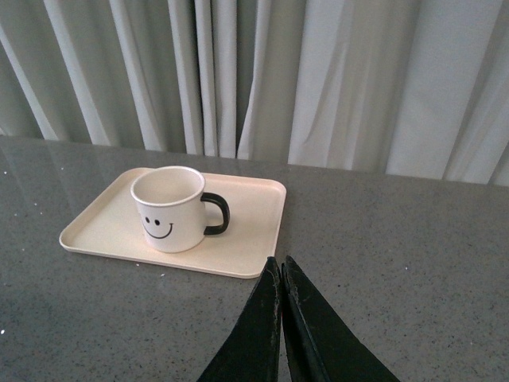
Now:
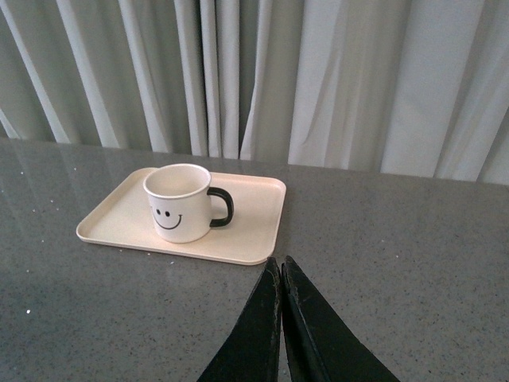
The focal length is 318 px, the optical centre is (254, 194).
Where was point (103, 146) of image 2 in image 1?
[93, 143]
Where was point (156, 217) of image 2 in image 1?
[145, 225]
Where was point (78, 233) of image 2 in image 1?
[61, 241]
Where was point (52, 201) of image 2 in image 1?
[35, 204]
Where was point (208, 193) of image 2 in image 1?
[202, 200]
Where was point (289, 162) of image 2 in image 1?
[290, 162]
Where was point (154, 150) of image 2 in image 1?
[147, 149]
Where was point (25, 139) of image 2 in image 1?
[11, 136]
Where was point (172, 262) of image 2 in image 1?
[162, 274]
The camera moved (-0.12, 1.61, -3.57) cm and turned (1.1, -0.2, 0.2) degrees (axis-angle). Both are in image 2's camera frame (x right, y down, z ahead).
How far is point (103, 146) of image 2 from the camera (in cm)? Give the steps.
Same point in image 1: (93, 143)
Lens distortion: small
Corrected for the turn = (93, 143) rotated by (-1.1, 0.2, -0.2) degrees = (95, 150)
Disparity in x = 95 - 103 = -8 px, too small to triangulate
Estimated depth: about 75.4 cm
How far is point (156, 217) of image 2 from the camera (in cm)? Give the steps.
Same point in image 1: (145, 225)
Lens distortion: small
Corrected for the turn = (145, 225) rotated by (-1.1, 0.2, -0.2) degrees = (146, 232)
Disparity in y = 232 - 217 = 15 px
Pixels from centre = 232 - 194 = 38 px
Depth = (focal length * move down - pixels from centre * move ahead) / disparity = (318 * 1.61 - 38 * (-3.57)) / 15 = (511.98 - (-135.66)) / 15 = 647.64 / 15 = 43.2 cm
